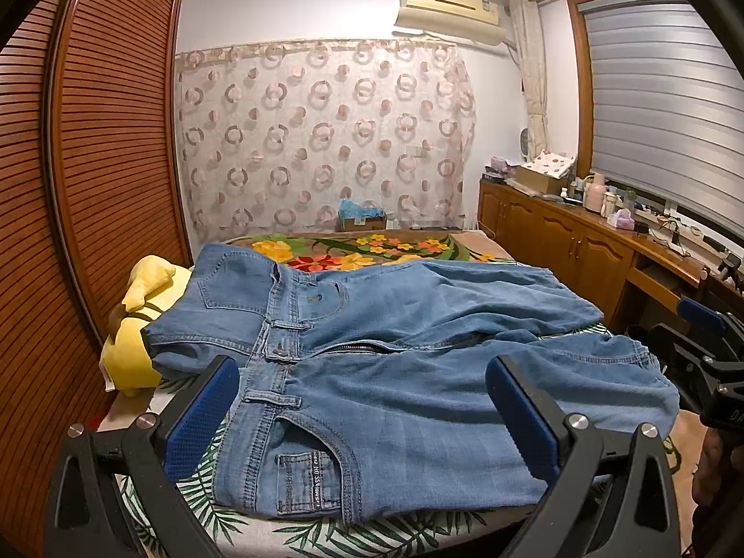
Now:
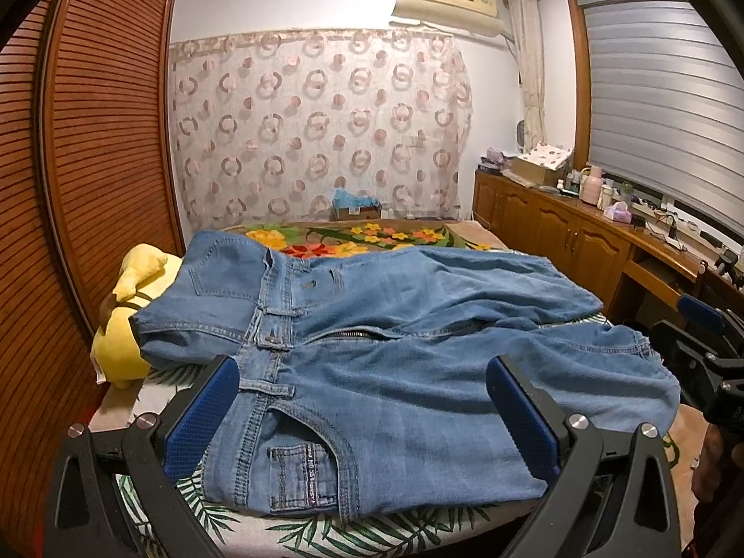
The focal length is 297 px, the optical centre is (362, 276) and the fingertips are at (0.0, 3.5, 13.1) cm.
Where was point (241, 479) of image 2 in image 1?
[250, 484]
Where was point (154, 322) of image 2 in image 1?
[164, 334]
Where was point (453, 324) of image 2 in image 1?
[455, 337]
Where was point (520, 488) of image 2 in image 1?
[516, 494]
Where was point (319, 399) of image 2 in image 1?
[324, 409]
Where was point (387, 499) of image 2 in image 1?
[388, 503]
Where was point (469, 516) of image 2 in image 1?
[466, 520]
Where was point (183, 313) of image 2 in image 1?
[193, 325]
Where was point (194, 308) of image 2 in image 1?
[203, 320]
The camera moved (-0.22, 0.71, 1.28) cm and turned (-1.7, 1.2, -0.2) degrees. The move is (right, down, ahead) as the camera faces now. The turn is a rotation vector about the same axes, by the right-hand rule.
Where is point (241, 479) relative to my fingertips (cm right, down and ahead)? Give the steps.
Match in image 1: (250, 484)
Lens distortion: too large to triangulate
Depth by eye ~ 17.2 cm
Right of the camera ~ -9.1 cm
Down from the camera ~ 15.3 cm
From the fingertips = (right, down, depth) - fingertips = (-9.1, 15.3, 17.2) - (0.0, 3.5, 13.1) = (-9.1, 11.8, 4.1) cm
Between the fingers? no
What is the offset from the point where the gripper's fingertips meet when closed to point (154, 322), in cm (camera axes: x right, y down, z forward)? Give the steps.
Match in image 1: (164, 334)
Lens distortion: too large to triangulate
Depth by eye ~ 26.7 cm
Right of the camera ~ -23.0 cm
Down from the camera ~ 5.1 cm
From the fingertips = (right, down, depth) - fingertips = (-23.0, 5.1, 26.7) - (0.0, 3.5, 13.1) = (-23.0, 1.6, 13.6) cm
Between the fingers? no
